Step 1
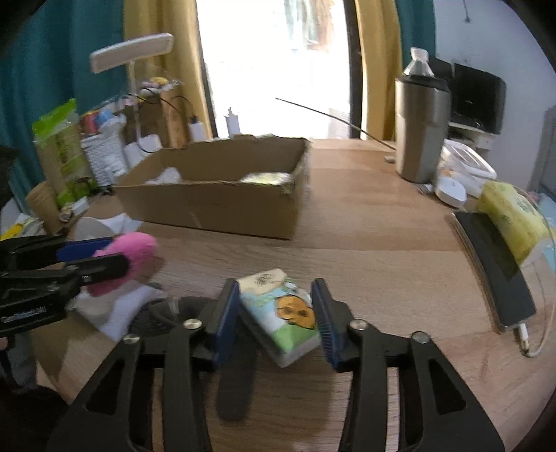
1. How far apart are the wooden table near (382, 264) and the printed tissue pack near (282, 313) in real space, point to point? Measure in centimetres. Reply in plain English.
The 3D distance between the wooden table near (382, 264) and the printed tissue pack near (282, 313) comes to 11.3 cm.
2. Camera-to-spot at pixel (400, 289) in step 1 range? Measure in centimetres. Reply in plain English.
From the lens, the spot at pixel (400, 289) in step 1 is about 15.6 cm away.
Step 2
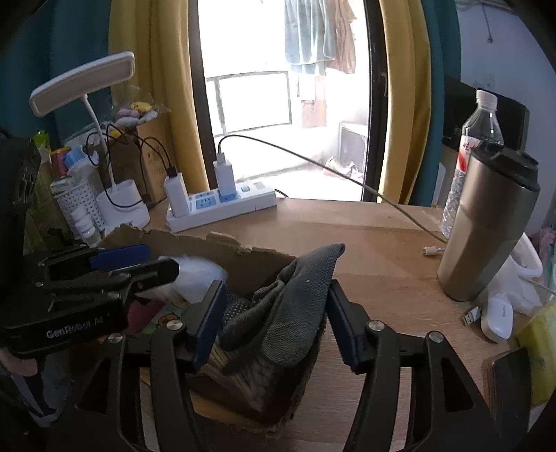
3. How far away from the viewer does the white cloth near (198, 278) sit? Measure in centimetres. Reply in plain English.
From the lens, the white cloth near (198, 278) is about 18.1 cm away.
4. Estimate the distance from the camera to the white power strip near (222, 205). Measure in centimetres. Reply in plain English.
Along the camera's viewing axis, the white power strip near (222, 205) is 33.8 cm out.
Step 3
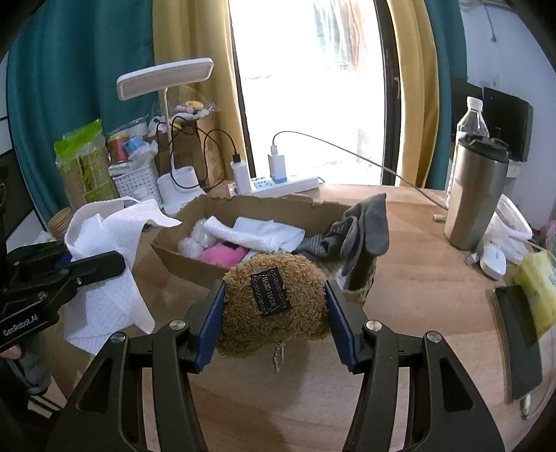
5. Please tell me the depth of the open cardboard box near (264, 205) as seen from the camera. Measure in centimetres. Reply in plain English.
From the viewpoint of this photo, the open cardboard box near (264, 205) is 29.8 cm away.
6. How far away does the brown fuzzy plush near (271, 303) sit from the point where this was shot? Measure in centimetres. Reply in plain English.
The picture puts the brown fuzzy plush near (271, 303) at a depth of 10.5 cm.
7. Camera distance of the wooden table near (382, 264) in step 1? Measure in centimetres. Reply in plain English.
The camera sees the wooden table near (382, 264) in step 1 at a depth of 17.9 cm.
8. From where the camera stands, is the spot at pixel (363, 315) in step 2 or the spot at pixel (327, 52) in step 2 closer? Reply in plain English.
Between the spot at pixel (363, 315) in step 2 and the spot at pixel (327, 52) in step 2, the one that comes first in depth is the spot at pixel (363, 315) in step 2.
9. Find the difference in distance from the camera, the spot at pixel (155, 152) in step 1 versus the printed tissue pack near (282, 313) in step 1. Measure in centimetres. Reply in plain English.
Compared with the printed tissue pack near (282, 313) in step 1, the spot at pixel (155, 152) in step 1 is farther from the lens by 19.3 cm.
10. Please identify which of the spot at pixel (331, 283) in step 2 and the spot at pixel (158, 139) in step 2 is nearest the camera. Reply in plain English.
Between the spot at pixel (331, 283) in step 2 and the spot at pixel (158, 139) in step 2, the one closer to the camera is the spot at pixel (331, 283) in step 2.
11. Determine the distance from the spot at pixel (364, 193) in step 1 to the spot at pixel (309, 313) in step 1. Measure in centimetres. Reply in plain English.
The distance of the spot at pixel (364, 193) in step 1 from the spot at pixel (309, 313) in step 1 is about 20.2 cm.
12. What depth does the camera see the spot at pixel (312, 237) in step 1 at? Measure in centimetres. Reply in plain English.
The camera's distance to the spot at pixel (312, 237) in step 1 comes out to 21.9 cm.
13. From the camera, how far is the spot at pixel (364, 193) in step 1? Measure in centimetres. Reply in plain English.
From the lens, the spot at pixel (364, 193) in step 1 is about 27.0 cm away.
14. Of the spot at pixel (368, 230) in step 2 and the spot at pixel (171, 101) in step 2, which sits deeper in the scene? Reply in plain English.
Of the spot at pixel (368, 230) in step 2 and the spot at pixel (171, 101) in step 2, the one with the larger depth is the spot at pixel (171, 101) in step 2.
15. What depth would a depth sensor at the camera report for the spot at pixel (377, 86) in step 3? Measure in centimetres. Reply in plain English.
Measured from the camera, the spot at pixel (377, 86) in step 3 is 121.6 cm away.
